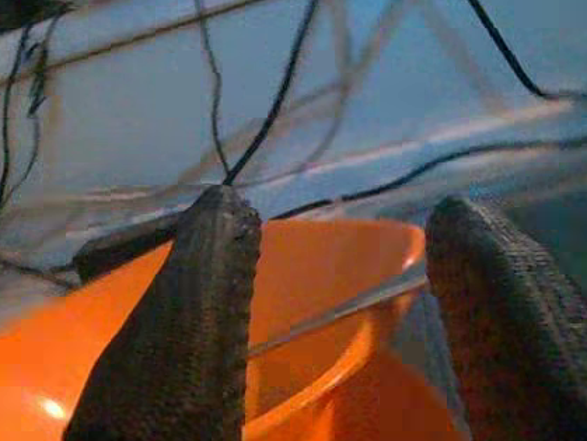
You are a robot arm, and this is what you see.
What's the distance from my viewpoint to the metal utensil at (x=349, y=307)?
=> 18.6 cm
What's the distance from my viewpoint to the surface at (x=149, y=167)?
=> 54.4 cm
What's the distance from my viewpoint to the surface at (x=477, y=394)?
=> 7.7 cm
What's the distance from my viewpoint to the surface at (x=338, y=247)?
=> 26.0 cm
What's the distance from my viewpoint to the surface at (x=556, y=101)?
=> 48.2 cm
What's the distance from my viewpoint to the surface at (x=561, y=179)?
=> 42.4 cm
